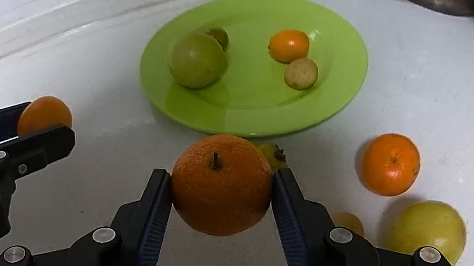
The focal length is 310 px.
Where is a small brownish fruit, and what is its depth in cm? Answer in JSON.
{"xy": [300, 73], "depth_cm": 25.1}
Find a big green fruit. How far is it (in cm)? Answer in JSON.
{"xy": [197, 59], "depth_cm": 25.5}
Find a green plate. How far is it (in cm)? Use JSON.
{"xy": [343, 89], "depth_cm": 24.2}
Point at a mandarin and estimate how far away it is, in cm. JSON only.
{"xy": [391, 163], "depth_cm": 16.9}
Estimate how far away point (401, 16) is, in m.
0.349
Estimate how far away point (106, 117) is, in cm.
27.6
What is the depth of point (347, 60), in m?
0.270
